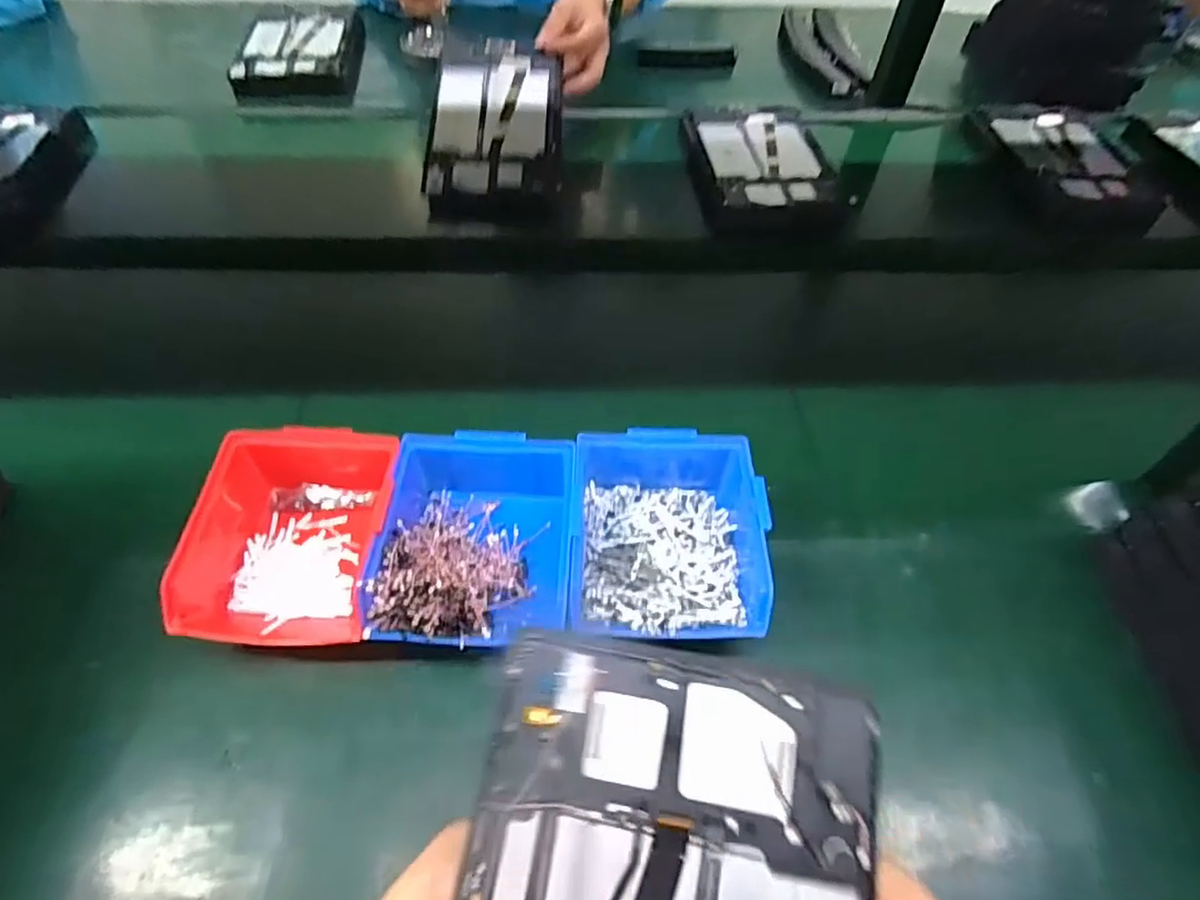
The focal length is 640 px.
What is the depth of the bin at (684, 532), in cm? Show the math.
Edges: (670, 429), (670, 640)
Actual span ~ 14.5 cm
Span in the image = 640 - 429 = 211 px
Distance = focal length * actual span / span in the image = 640 * 14.5 / 211 = 44.0 cm
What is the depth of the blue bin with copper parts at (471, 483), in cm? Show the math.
Edges: (467, 430), (467, 646)
Actual span ~ 14.8 cm
Span in the image = 646 - 430 = 216 px
Distance = focal length * actual span / span in the image = 640 * 14.8 / 216 = 43.9 cm
